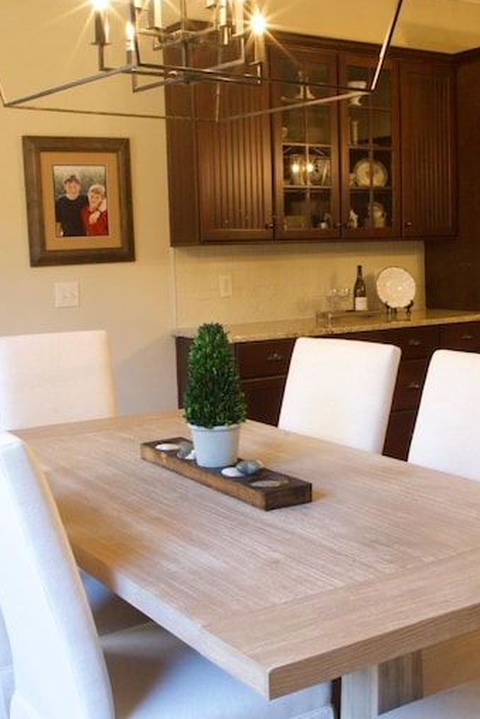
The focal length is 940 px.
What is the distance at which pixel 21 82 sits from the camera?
13.9 ft

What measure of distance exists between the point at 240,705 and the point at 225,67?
4.02 feet

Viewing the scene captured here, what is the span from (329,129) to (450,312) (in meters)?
1.33

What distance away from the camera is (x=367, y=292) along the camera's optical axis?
217 inches

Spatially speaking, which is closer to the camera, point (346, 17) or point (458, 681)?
point (458, 681)

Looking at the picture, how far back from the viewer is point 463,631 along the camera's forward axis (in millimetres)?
1449

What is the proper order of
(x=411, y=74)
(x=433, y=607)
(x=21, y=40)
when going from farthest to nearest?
(x=411, y=74)
(x=21, y=40)
(x=433, y=607)

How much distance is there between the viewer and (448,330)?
5.10m

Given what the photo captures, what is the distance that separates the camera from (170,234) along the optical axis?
4726 mm

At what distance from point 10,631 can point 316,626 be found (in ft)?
2.42

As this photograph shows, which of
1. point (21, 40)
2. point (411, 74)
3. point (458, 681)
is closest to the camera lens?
point (458, 681)

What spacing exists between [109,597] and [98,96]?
273 cm

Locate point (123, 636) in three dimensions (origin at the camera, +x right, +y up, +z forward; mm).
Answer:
(-245, -590, 2023)

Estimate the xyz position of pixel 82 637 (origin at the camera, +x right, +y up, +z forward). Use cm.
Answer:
(-26, -46, 159)

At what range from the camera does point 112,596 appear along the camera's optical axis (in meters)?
2.42

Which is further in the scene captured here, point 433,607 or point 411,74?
point 411,74

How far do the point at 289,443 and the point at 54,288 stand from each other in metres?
2.05

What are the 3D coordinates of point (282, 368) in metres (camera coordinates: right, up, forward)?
(0.21, -0.04, 4.55)

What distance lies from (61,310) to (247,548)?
9.37ft

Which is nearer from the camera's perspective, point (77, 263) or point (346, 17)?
point (77, 263)

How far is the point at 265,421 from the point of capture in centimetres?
446

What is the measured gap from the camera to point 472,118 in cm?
534

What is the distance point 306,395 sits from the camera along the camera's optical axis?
3038 millimetres
